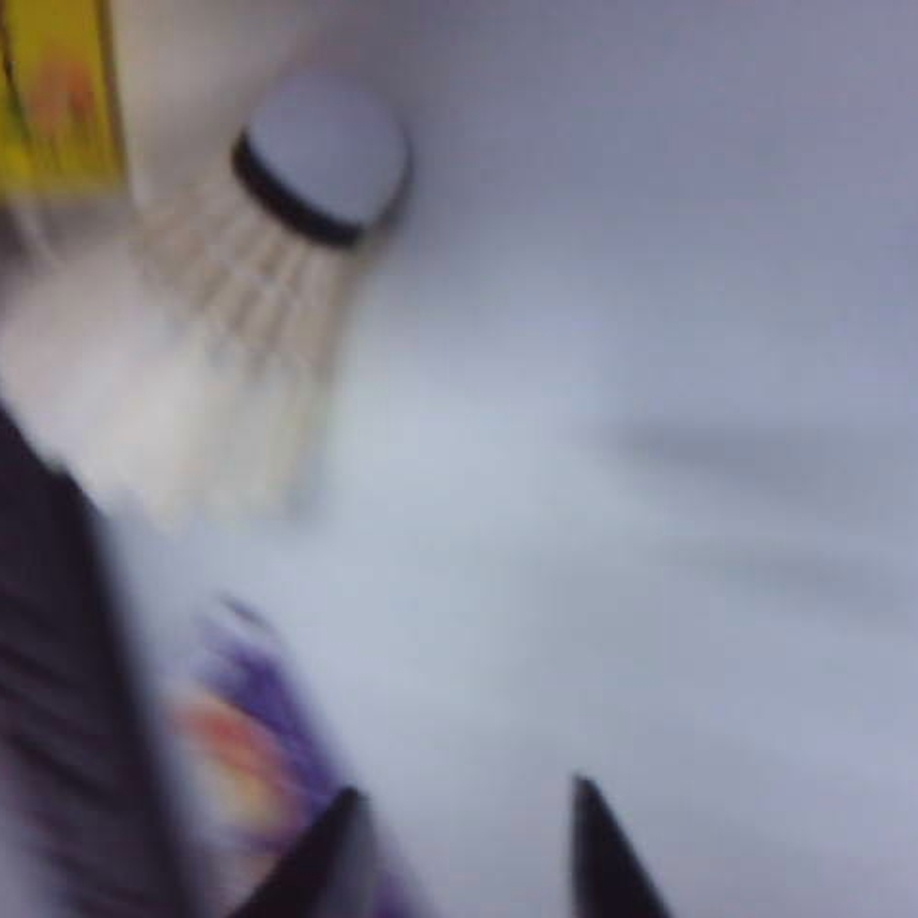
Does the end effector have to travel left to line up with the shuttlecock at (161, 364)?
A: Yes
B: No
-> A
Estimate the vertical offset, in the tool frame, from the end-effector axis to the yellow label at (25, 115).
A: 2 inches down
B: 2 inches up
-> B
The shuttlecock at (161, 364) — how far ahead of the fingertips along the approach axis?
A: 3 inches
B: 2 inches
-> A
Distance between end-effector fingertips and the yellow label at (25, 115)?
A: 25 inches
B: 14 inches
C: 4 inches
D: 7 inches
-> D
